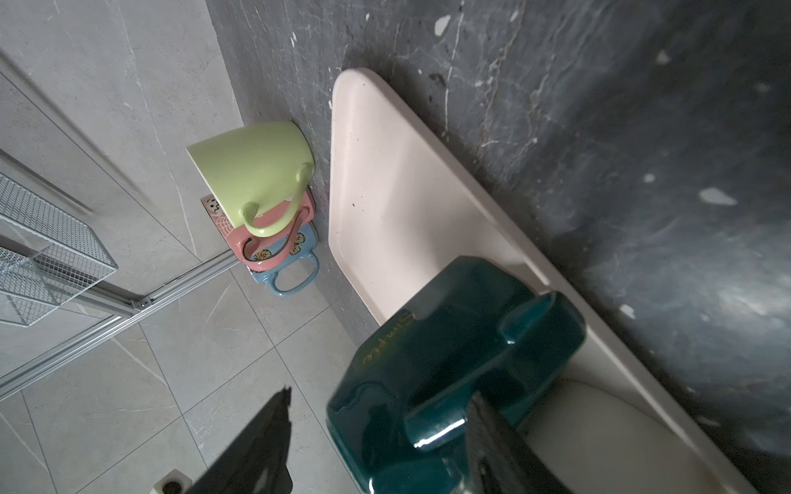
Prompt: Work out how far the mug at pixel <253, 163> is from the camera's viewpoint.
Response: 0.261 m.

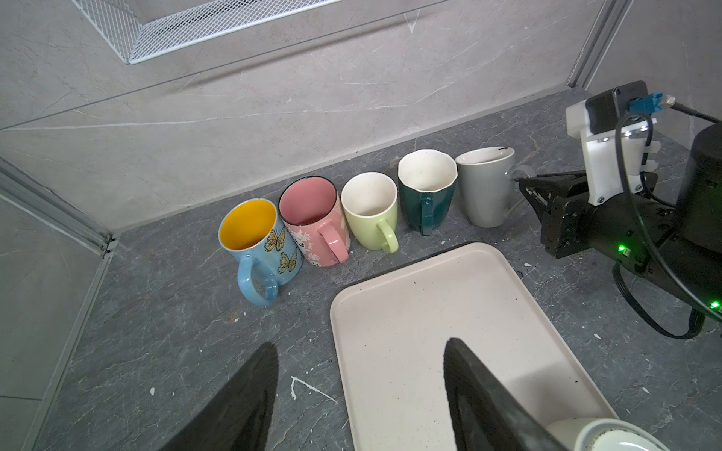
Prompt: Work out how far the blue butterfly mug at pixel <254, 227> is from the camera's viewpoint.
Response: 0.396 m.

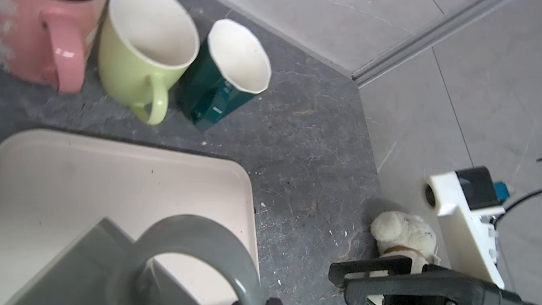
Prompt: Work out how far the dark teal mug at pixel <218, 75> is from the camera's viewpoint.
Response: 0.283 m.

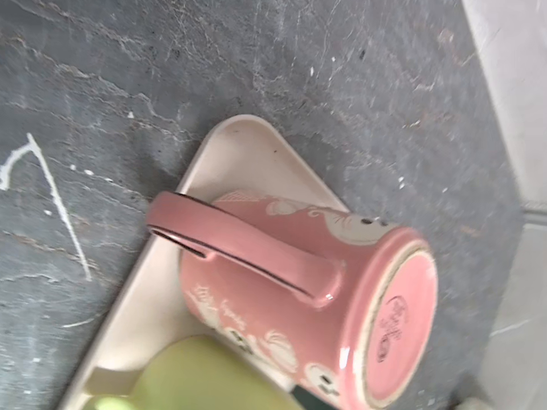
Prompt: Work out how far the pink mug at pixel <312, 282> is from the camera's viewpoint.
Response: 0.152 m.

